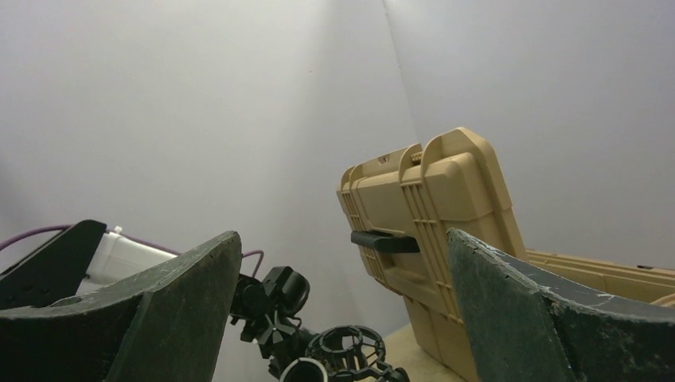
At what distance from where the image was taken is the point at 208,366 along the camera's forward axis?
0.365 feet

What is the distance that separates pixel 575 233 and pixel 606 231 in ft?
0.187

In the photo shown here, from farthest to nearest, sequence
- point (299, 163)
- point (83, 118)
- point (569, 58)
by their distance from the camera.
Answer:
point (299, 163) → point (83, 118) → point (569, 58)

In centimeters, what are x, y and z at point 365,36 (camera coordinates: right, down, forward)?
(6.2, -45.7, 98.6)

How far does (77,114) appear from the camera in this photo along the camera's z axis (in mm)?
675

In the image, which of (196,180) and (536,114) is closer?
(536,114)

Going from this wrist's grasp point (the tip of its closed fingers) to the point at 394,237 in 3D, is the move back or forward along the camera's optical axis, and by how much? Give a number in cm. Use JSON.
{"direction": "forward", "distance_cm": 31.5}

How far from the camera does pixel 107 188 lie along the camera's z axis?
685 millimetres

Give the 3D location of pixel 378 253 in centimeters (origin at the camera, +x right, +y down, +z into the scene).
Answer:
(6.1, 10.2, 61.6)

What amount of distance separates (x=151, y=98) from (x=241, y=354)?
0.587 m

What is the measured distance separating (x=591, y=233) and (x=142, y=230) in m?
0.893

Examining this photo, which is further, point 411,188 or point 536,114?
point 536,114

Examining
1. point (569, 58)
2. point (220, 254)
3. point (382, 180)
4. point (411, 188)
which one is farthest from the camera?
point (569, 58)

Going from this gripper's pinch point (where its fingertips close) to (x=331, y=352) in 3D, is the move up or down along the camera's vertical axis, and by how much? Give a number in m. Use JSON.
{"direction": "down", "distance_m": 0.150}

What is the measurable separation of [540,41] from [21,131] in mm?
1003

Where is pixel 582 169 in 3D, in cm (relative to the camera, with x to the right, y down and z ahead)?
(45.5, -5.0, 65.3)

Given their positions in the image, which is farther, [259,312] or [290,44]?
[290,44]

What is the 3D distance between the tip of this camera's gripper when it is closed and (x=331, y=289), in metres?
0.751

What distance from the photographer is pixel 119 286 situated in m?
0.087

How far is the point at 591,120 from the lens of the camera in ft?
2.038

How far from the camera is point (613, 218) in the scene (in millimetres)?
627

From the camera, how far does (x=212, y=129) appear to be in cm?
78.3

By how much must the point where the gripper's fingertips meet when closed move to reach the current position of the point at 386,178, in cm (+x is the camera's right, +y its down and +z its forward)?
(6.0, -5.0, 33.0)

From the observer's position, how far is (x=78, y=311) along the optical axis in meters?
0.062

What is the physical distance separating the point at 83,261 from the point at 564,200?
2.612ft

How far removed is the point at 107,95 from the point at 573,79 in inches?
35.89

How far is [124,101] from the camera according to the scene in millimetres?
712
